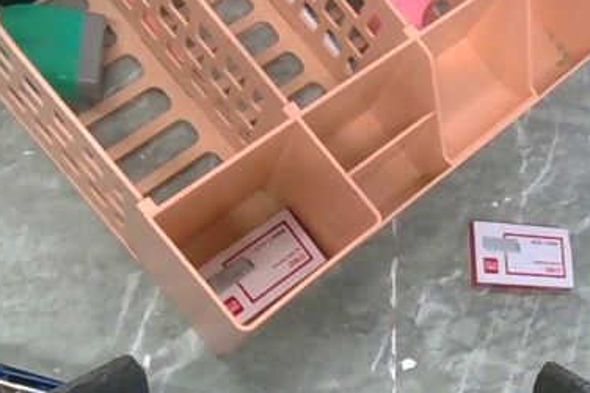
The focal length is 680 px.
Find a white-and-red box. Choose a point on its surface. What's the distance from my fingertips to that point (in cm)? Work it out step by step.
Where the fingertips would meet: at (337, 370), depth ~ 14.9 cm
White-and-red box: at (272, 258), depth ~ 36.4 cm
Ahead = object depth - fingertip depth = 36.4 - 14.9 = 21.5 cm
Right of the fingertips ~ -4.4 cm
Down from the fingertips ~ -3.4 cm
Straight-line distance = sqrt(ahead**2 + right**2 + down**2) = sqrt(21.5**2 + (-4.4)**2 + (-3.4)**2) = 22.2 cm
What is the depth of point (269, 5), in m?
0.410
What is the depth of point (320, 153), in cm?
31.2
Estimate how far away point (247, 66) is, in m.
0.312
